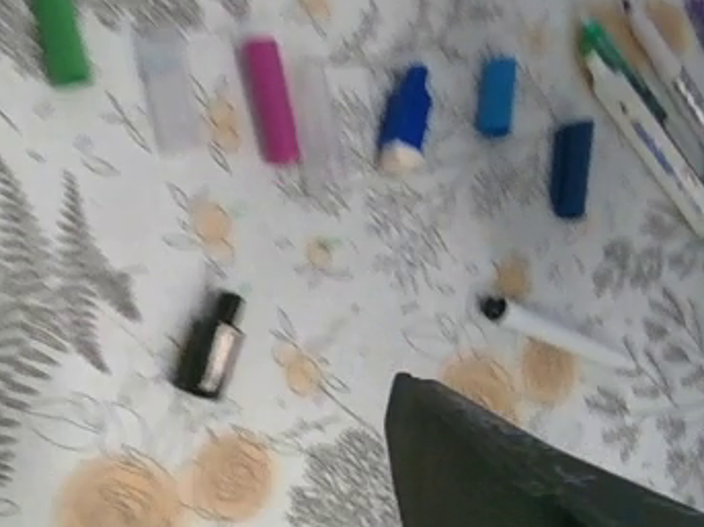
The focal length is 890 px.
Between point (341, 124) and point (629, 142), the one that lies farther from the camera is point (629, 142).
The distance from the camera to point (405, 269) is 33.1 centimeters.
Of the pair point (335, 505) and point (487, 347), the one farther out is point (487, 347).
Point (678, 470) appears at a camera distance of 40.8 centimeters.
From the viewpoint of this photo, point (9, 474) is 23.6 centimeters away.
